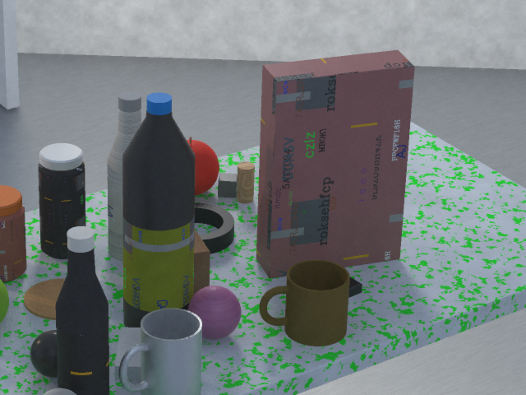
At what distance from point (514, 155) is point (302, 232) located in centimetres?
257.9

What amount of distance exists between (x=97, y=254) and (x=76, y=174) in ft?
0.43

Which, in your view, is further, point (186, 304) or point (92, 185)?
point (92, 185)

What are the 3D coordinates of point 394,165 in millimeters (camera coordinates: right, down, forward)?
(174, -42, 2342)

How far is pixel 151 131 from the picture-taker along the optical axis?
2112 mm

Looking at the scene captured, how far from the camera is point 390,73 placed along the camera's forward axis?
2.27m

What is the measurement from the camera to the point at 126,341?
2.18 m

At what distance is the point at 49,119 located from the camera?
4.94 metres

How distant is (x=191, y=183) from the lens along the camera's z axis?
2.15m

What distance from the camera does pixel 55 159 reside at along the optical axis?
7.614 ft

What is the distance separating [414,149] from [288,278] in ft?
1.88

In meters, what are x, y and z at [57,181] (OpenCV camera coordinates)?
(-0.269, -0.021, 2.326)

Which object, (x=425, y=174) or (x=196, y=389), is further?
(x=425, y=174)

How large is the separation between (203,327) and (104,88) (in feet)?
9.87

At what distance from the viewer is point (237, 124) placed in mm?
4953

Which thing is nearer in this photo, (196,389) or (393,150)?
(196,389)

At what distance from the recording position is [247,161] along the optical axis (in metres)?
2.66
